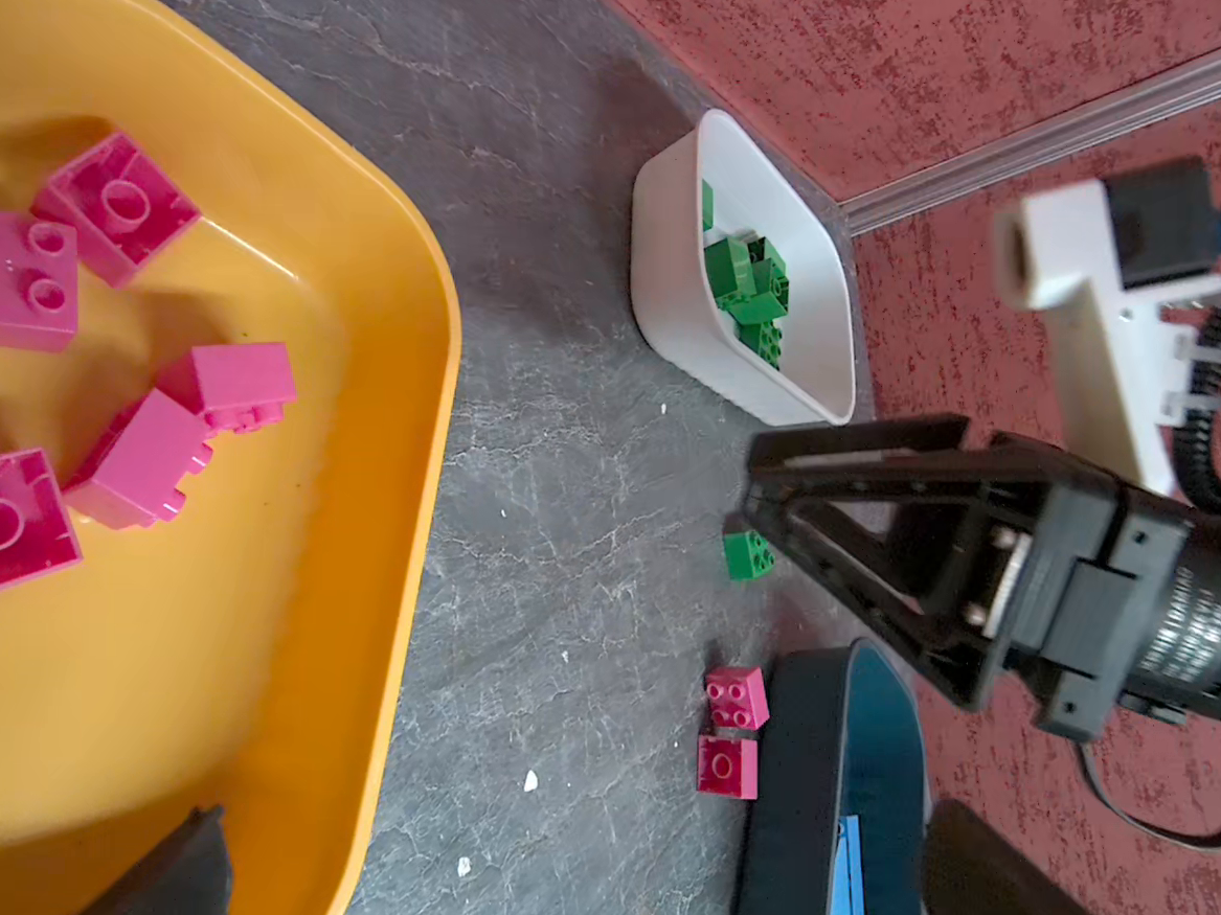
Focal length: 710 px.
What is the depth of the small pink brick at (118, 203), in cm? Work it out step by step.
Real size ≈ 3.4 cm
Edges: (80, 240), (157, 167)
Apparent size = √((157 - 80)² + (240 - 167)²) = 106 px
Depth = focal length × real size / apparent size = 710 × 3.4 / 106 = 22.8 cm
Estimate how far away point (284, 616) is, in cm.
25.4
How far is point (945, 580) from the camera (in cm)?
19.4
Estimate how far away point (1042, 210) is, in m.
0.20
